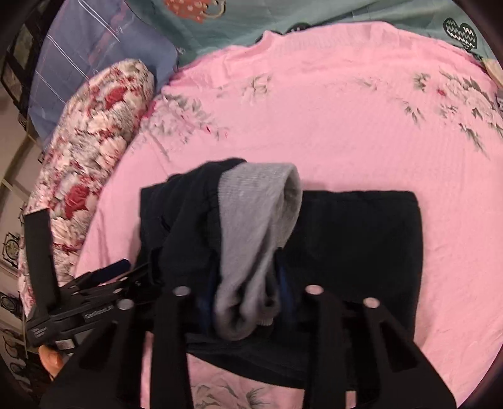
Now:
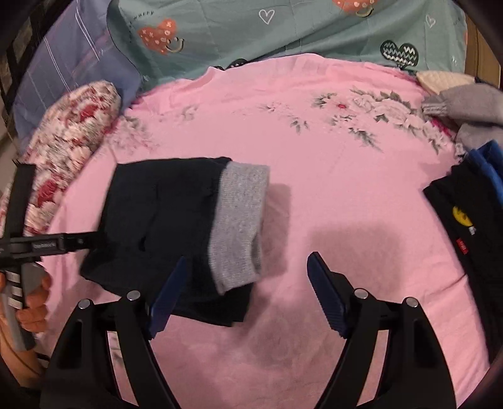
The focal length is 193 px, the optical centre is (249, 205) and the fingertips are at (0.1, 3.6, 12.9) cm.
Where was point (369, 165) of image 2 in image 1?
[485, 176]
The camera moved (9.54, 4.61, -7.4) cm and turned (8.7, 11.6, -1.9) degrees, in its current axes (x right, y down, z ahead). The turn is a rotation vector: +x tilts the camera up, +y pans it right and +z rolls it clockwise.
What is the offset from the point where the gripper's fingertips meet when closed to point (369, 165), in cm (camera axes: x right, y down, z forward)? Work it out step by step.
Same point in image 1: (485, 176)
Lens distortion: too large to triangulate
Estimated depth: about 21.7 cm
Right of the camera: about 16.1 cm
Down from the camera: about -5.3 cm
From the fingertips = (right, down, depth) - fingertips = (16.1, -5.3, 21.7) - (0.1, 3.6, 12.9) = (16.0, -8.9, 8.8) cm
Would closing now pinch that exact spot? no
